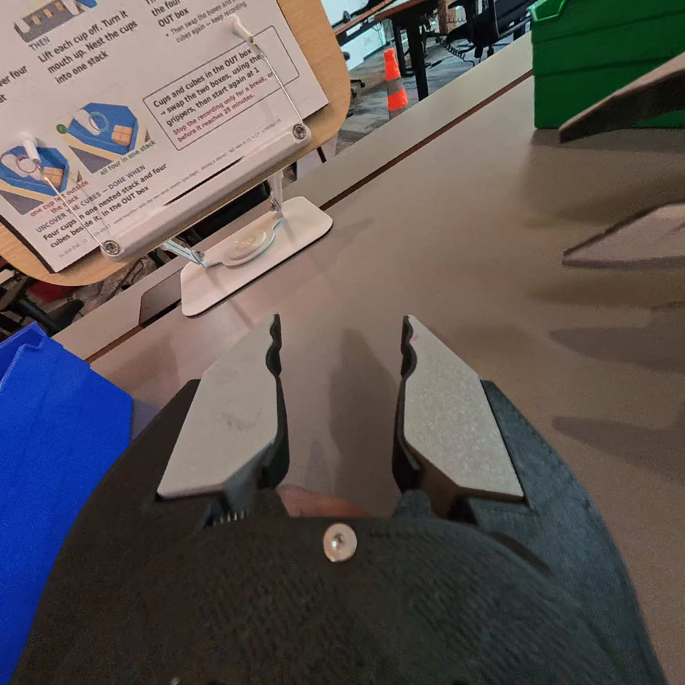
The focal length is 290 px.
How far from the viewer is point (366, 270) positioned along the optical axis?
0.937 ft

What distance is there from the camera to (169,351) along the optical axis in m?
0.33

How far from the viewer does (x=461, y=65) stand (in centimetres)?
321.5

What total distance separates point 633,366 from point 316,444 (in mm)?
181

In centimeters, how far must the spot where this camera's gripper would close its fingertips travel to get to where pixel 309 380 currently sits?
8.8

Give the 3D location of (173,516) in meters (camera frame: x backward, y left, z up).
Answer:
(-0.057, 0.033, -0.034)

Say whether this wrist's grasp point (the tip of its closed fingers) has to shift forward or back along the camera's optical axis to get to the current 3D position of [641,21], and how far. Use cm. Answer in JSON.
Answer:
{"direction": "forward", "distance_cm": 6.4}

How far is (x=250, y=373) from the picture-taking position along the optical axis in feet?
0.31

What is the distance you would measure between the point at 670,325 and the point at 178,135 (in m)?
0.37

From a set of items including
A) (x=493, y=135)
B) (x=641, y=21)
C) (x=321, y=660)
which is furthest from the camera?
(x=493, y=135)

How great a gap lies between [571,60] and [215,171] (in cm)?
34.0

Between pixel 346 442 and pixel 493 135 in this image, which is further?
pixel 493 135

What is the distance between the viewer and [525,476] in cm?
6.4

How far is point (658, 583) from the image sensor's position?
0.342ft

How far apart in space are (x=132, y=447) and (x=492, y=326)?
0.655 feet

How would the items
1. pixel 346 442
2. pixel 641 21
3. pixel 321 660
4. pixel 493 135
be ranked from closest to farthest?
pixel 321 660 < pixel 346 442 < pixel 641 21 < pixel 493 135

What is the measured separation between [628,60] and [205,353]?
0.46 m

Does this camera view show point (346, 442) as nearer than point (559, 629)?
No

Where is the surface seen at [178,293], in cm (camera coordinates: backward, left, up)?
(-41.5, 23.6, 7.0)

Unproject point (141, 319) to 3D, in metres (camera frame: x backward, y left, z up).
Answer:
(-0.406, 0.285, 0.033)

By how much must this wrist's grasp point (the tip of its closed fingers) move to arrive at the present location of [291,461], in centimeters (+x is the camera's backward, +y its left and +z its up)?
(-3.6, 3.3, -9.3)

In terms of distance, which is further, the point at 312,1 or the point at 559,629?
the point at 312,1

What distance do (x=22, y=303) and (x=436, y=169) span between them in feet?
5.50

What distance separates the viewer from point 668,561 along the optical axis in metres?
0.11

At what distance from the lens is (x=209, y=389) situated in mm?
87

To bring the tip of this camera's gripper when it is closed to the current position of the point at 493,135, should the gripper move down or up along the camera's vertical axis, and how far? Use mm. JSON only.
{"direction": "up", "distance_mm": 244}

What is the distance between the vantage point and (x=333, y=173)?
483mm
